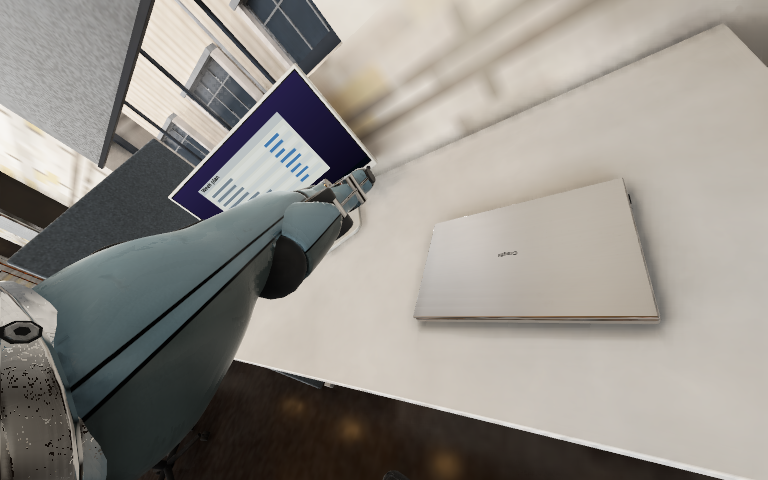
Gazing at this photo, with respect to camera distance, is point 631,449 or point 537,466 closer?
point 631,449

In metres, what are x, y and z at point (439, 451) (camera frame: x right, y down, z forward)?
(0.207, 0.791, 1.053)

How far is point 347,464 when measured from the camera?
1249mm

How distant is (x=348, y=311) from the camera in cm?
67.8

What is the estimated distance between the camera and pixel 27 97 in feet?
3.952

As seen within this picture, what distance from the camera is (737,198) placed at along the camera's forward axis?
0.341 m

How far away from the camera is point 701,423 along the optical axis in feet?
0.850

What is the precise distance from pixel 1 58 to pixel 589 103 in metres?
1.957

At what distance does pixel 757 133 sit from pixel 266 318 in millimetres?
1108

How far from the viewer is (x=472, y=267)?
497mm

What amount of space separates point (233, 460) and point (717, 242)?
91.99 inches

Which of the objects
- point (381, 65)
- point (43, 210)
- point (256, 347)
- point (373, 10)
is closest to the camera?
point (373, 10)

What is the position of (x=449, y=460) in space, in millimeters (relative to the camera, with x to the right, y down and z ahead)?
(236, 795, 1016)

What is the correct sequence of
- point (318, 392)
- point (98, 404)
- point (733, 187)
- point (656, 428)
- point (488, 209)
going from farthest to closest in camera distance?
point (318, 392), point (488, 209), point (733, 187), point (656, 428), point (98, 404)

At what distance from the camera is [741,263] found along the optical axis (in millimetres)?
305

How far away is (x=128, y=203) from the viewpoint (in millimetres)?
1125

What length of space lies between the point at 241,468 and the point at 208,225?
2190 mm

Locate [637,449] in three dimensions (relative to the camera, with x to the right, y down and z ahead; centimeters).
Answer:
(24.6, 20.3, 27.3)

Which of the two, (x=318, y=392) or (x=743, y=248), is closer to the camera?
(x=743, y=248)

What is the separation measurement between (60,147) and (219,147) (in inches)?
63.90

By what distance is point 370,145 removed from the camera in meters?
0.958

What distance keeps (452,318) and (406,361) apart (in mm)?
114

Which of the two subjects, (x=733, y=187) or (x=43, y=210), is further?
(x=43, y=210)
